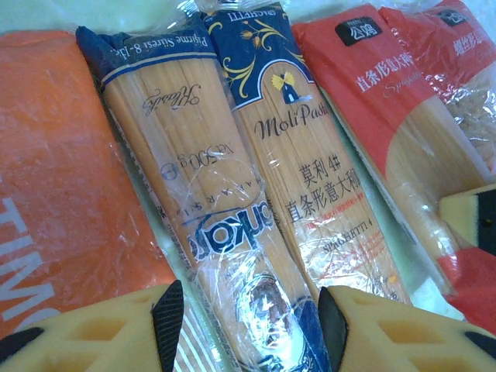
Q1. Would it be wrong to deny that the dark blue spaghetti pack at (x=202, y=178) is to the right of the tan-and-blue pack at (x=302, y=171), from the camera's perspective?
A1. No.

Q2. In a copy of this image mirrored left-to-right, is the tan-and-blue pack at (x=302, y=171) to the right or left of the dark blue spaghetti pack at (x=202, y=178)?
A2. Left.

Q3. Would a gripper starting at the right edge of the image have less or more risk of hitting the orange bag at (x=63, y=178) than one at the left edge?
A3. Less.

